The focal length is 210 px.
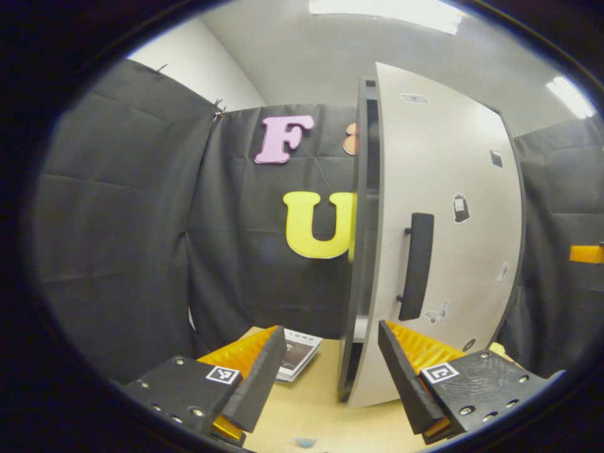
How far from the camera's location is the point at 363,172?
353 millimetres

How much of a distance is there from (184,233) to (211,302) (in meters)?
0.444

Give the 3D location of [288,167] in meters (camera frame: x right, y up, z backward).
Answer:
(-0.075, 0.345, -0.991)

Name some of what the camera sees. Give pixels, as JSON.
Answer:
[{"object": "cabinet", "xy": [363, 251]}]

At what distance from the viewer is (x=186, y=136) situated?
0.983 meters

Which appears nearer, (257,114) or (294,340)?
(294,340)

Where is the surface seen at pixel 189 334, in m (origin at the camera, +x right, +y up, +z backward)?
(-0.679, -0.690, -0.869)

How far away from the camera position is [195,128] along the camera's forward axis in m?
1.038

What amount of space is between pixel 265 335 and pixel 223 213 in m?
0.948

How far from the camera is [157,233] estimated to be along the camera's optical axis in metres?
0.830

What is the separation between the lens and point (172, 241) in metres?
0.914

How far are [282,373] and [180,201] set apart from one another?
1.036 meters

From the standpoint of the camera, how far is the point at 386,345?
0.107m

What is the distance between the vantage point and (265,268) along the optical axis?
925mm

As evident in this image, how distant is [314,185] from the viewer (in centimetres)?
95.0

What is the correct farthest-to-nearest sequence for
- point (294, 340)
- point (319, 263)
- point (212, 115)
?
point (212, 115) > point (319, 263) > point (294, 340)

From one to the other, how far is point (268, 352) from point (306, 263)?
2.598 ft
